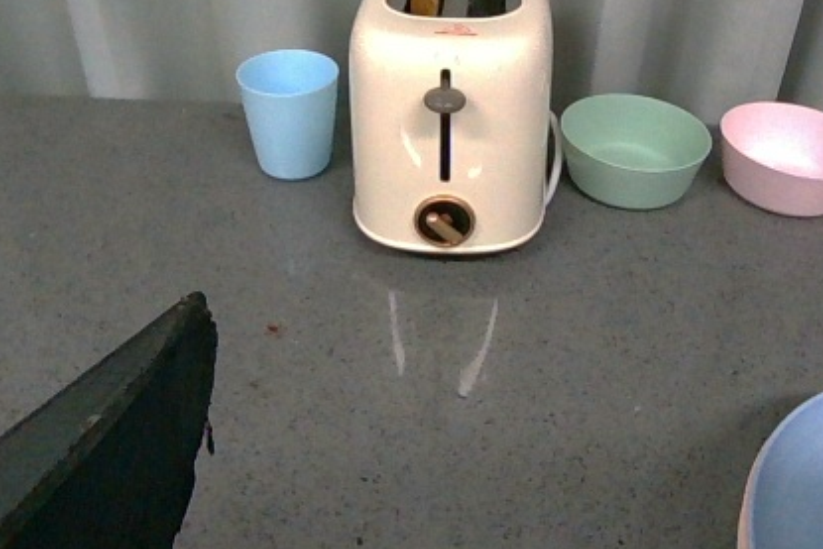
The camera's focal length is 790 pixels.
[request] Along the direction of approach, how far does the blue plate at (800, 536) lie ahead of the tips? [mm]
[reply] Approx. 149mm
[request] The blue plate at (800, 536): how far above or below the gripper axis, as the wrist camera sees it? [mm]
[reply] 264mm down
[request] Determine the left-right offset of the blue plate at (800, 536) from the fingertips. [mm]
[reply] 145mm to the right
